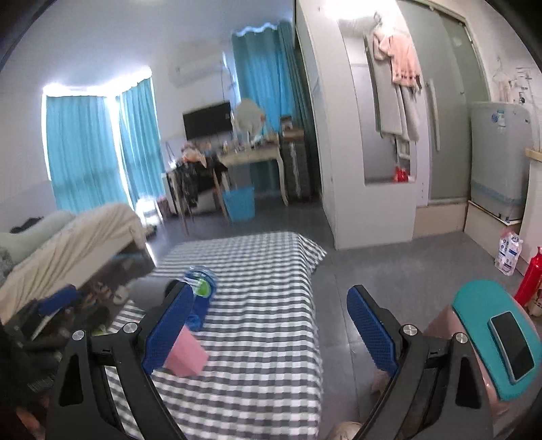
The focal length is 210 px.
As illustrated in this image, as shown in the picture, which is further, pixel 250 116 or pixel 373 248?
pixel 250 116

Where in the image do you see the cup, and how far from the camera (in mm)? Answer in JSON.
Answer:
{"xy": [188, 354], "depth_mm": 221}

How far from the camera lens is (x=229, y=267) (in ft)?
1.579

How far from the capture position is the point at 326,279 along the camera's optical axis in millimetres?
1146

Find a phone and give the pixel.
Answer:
(512, 341)

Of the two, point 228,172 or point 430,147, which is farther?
point 228,172

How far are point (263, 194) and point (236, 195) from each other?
2.717 ft

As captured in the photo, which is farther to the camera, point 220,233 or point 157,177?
point 157,177

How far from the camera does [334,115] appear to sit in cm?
104.9

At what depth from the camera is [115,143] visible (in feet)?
8.996

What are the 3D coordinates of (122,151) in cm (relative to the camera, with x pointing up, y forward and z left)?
(139.7, 293.3, 270.8)

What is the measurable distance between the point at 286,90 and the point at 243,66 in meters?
0.713

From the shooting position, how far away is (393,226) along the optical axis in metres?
1.279

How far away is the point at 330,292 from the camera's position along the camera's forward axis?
103.4cm

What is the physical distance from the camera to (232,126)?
2.544m

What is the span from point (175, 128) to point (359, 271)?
3.064 m

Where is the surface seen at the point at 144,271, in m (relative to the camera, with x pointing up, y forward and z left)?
(-0.371, 1.519, 1.075)

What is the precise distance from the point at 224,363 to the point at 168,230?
95.69 inches

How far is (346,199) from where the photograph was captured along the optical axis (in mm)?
1250
